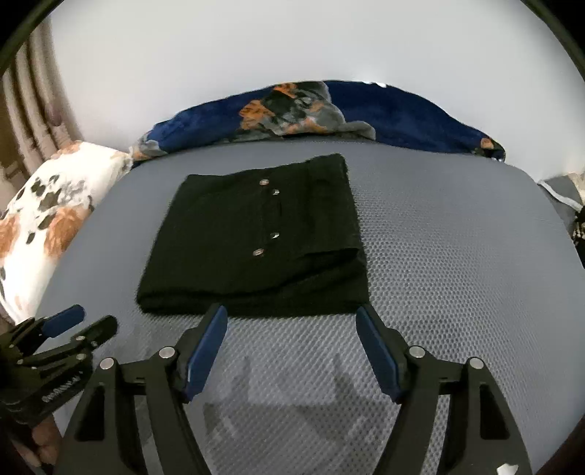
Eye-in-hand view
Operator: Tell me the distance between the camera and the spot at pixel (310, 161).
a: 14.6 cm
b: 26.4 cm
Robot: b
Operator: Which one's nearer, the spot at pixel (453, 242) or the spot at pixel (246, 414)?
a: the spot at pixel (453, 242)
b: the spot at pixel (246, 414)
Robot: b
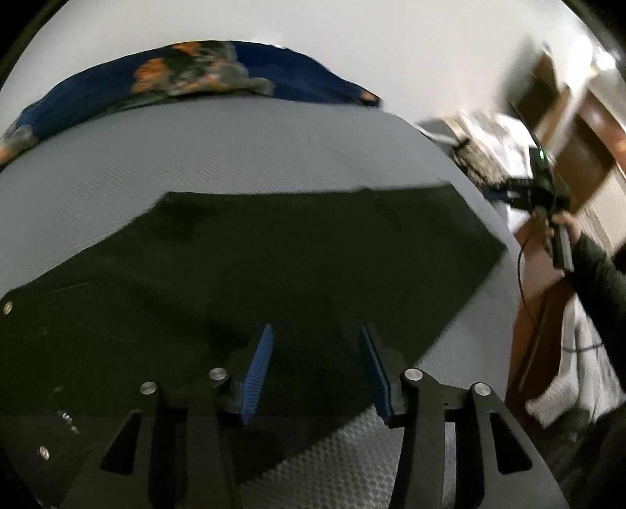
Operator: Tell me the distance between the camera and the spot at pixel (359, 283).
a: 34.4 cm
b: 24.3 cm
Robot: b
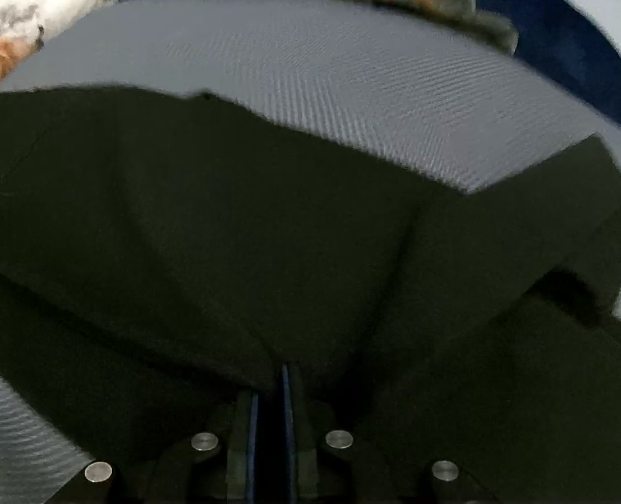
Operator: Tell me the distance between the camera and the spot at pixel (351, 178).
a: 16.5 cm
b: 32.6 cm
Robot: a
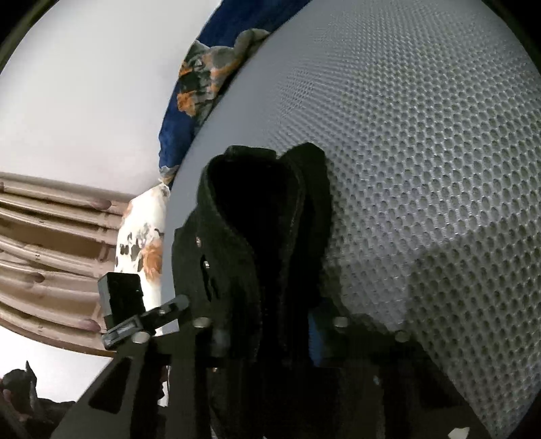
Operator: Tell me the distance between the camera and the spot at pixel (388, 303).
a: 8.1 cm
b: 38.4 cm
c: 17.6 cm
d: 83.9 cm
Robot: a
